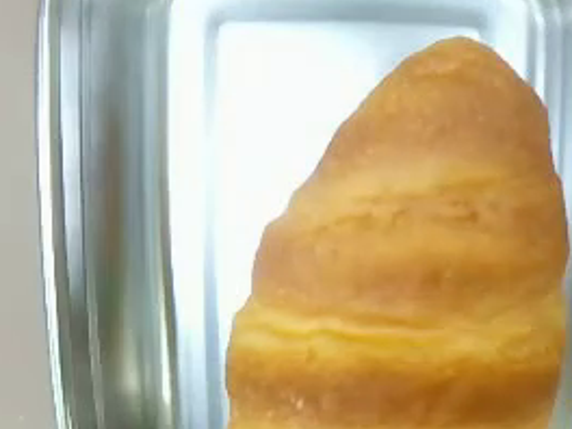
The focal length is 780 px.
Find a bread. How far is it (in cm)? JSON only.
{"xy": [399, 369], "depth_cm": 10.5}
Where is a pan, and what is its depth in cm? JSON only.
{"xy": [83, 239], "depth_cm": 17.2}
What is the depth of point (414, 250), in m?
0.10
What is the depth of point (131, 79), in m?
0.18
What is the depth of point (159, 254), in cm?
20.9
